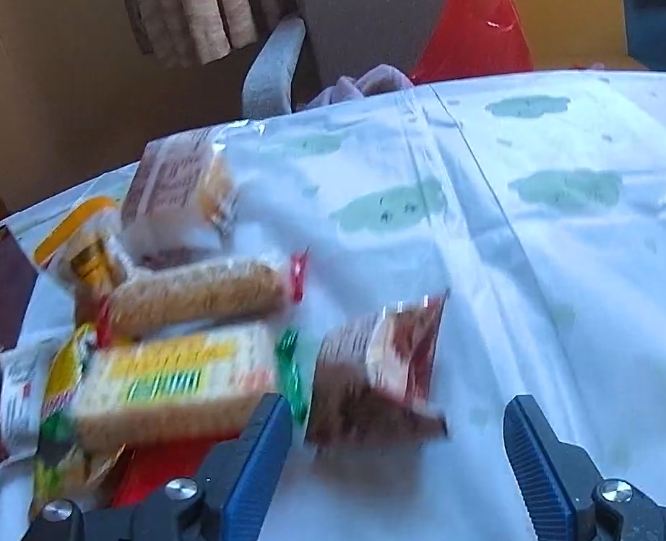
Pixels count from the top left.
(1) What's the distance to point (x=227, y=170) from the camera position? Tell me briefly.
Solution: Around 27.6 cm.
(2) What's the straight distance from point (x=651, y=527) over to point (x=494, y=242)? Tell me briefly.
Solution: Estimated: 16.9 cm.
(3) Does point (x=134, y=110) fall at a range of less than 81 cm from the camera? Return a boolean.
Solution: false
